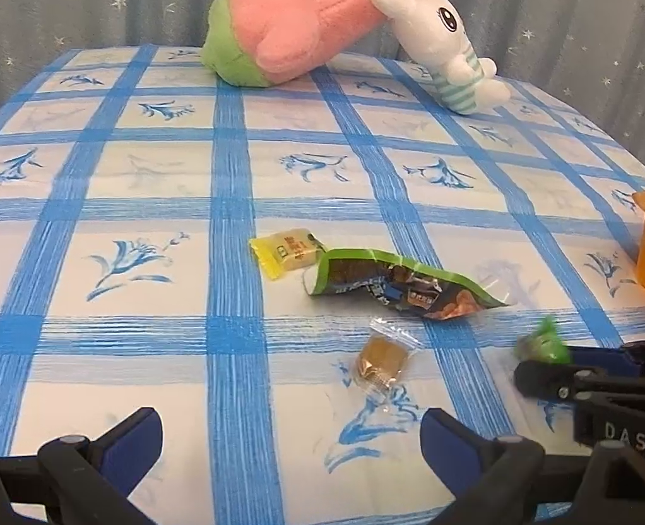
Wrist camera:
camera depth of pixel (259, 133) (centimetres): 39.8
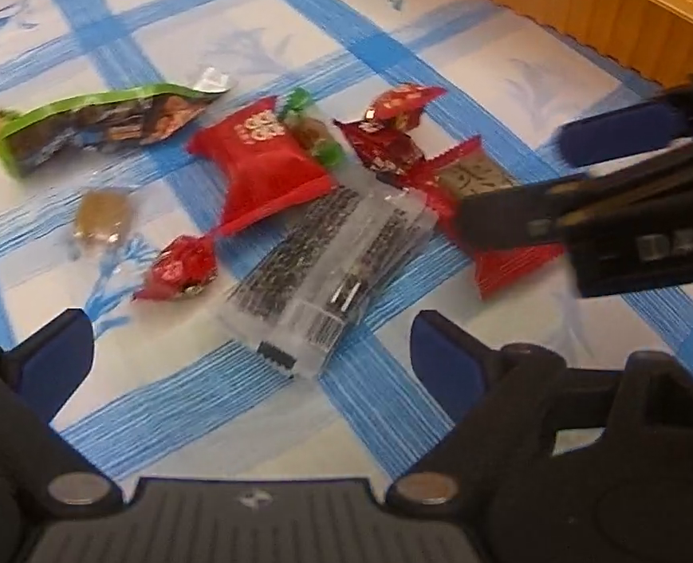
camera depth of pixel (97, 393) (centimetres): 20.0
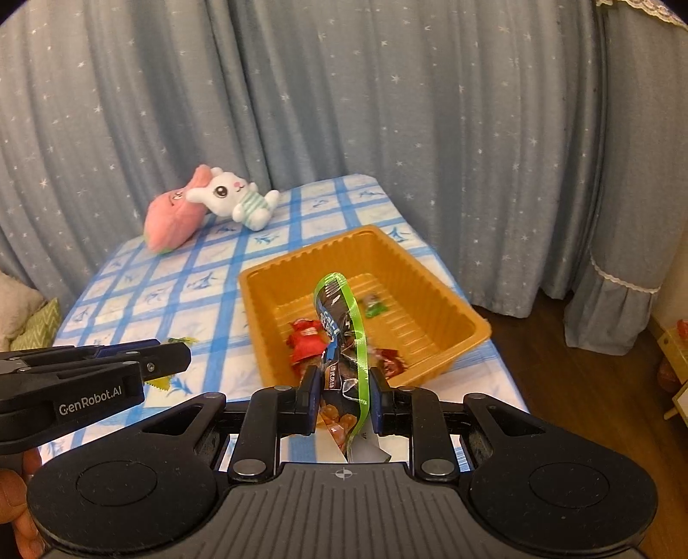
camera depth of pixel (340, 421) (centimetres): 12.5
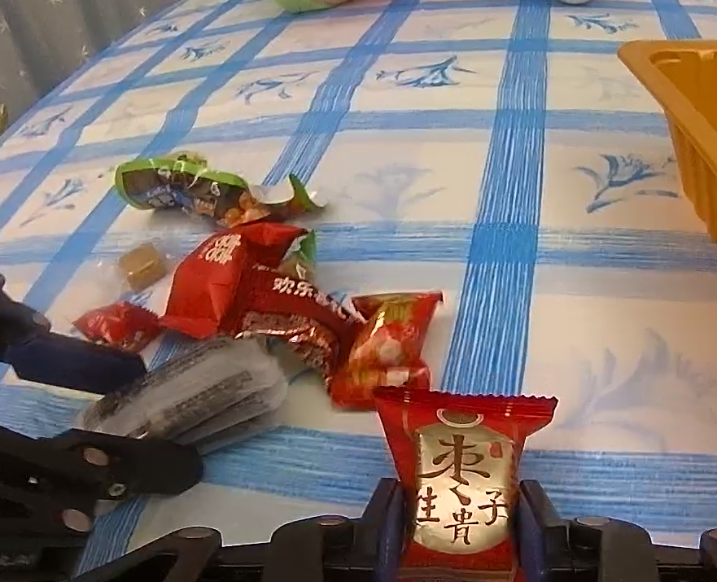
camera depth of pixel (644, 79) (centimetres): 21.0
